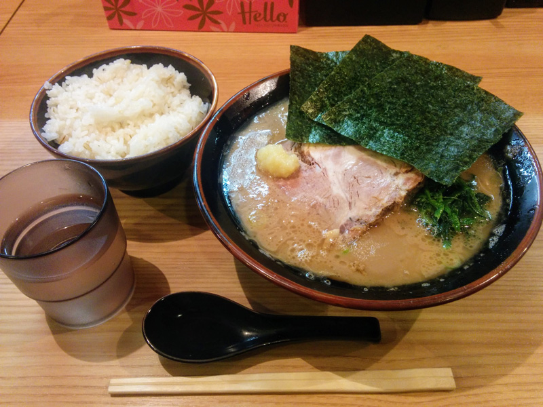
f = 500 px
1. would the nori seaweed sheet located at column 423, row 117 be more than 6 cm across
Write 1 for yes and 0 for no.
1
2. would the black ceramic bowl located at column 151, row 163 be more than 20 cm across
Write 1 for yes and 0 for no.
0
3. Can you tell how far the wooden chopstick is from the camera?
28.3 cm
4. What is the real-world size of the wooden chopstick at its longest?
19.5 cm
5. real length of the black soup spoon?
14.1 cm
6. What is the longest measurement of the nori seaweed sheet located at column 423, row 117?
12.7 cm
